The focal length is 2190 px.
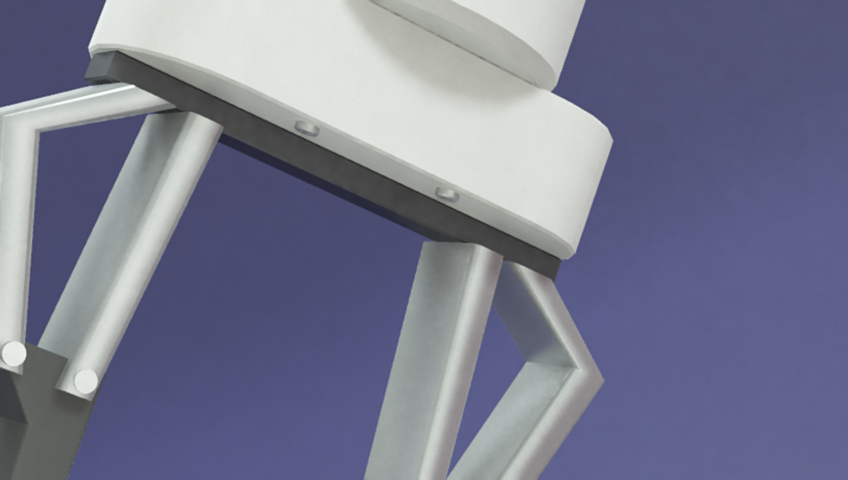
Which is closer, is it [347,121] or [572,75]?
[347,121]

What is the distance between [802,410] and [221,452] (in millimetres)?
422

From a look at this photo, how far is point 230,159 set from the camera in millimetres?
1690

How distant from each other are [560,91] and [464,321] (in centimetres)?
128.1

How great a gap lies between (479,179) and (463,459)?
69 mm

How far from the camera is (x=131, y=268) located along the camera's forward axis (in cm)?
41.1

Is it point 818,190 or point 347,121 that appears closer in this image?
point 347,121

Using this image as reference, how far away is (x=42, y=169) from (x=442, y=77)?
1.290m

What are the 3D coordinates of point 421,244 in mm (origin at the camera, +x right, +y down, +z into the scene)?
(-2, 3, 1654)

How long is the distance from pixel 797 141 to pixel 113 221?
1322mm

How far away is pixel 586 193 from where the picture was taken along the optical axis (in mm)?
453

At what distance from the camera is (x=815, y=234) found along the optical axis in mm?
1657

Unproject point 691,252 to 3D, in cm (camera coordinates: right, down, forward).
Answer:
(20.2, 0.9, 165.1)

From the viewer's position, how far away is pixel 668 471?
1.568m

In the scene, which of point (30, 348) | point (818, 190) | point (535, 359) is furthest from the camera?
point (818, 190)

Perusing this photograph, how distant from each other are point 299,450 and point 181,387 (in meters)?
0.101

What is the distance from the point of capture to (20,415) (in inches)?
15.99

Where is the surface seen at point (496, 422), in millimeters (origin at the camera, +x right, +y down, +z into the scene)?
(16, 39, 471)

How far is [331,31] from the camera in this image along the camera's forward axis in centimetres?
41.8

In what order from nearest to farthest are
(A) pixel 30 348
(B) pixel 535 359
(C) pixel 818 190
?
(A) pixel 30 348 < (B) pixel 535 359 < (C) pixel 818 190

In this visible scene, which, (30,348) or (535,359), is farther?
(535,359)

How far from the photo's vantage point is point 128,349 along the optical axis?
1.614 metres

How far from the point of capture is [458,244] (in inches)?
17.90
